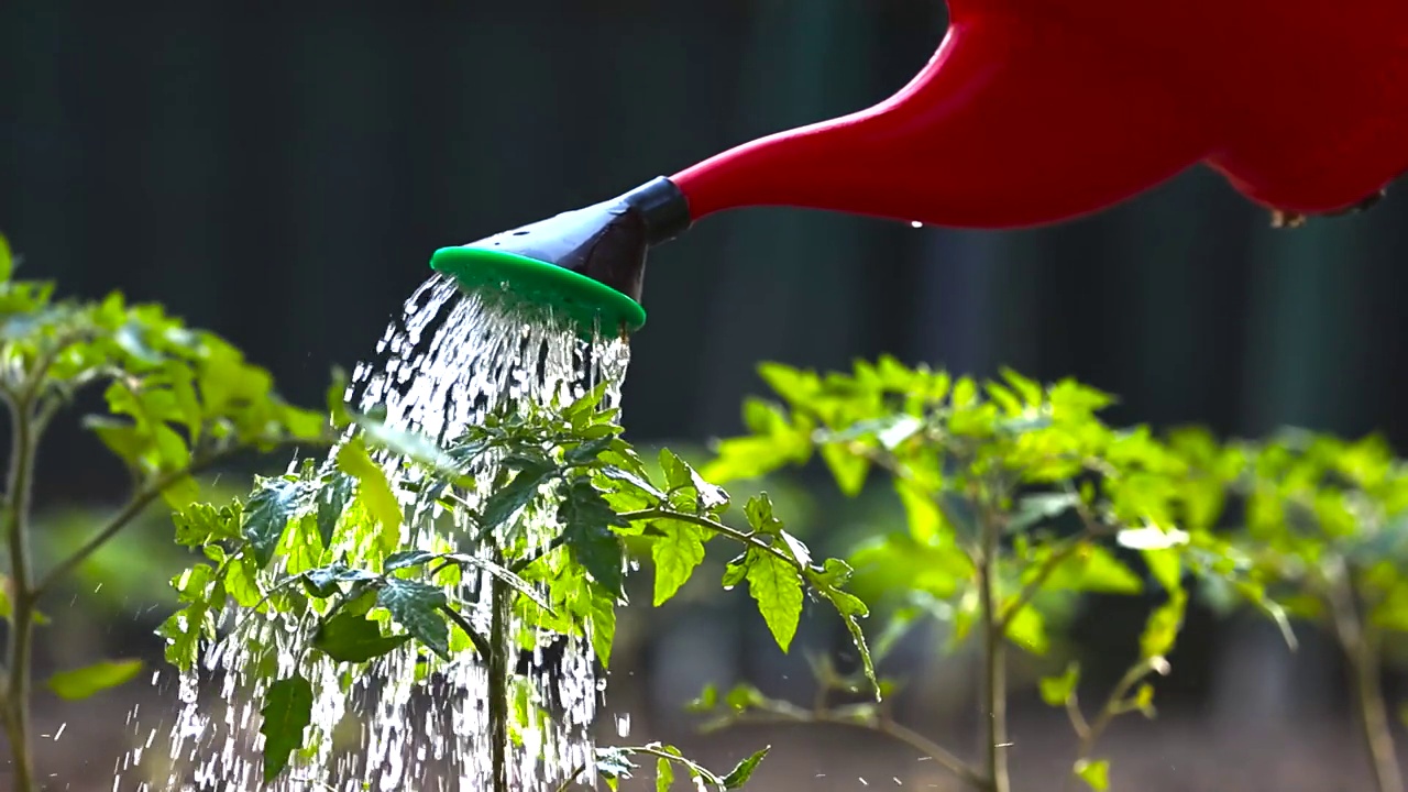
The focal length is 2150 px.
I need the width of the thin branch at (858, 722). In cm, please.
Somewhere near 0.5 cm.
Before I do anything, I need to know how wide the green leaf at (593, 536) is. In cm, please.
2.1 cm or so.
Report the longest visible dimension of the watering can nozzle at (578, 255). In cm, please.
Looks like 9.3 cm.
